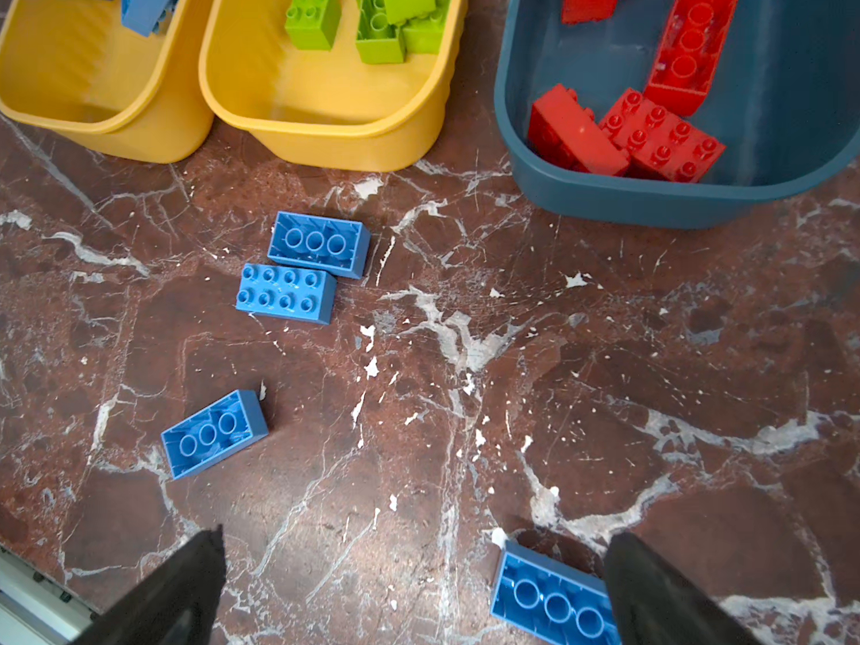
The arm nudges the blue rectangular plastic brick @ (547, 599) directly toward the blue lego @ (310, 242). In which image direction does the blue rectangular plastic brick @ (547, 599) move, right or left?
left
Which way should the wrist shift in the image, right or left, to go from hovering above the blue lego @ (310, 242) to hovering above the blue rectangular plastic brick @ (547, 599)?
right
Sweeping a ruler's edge bottom-to-top across the picture, which object does it meet first, the blue lego @ (310, 242) or the blue rectangular plastic brick @ (547, 599)?
the blue rectangular plastic brick
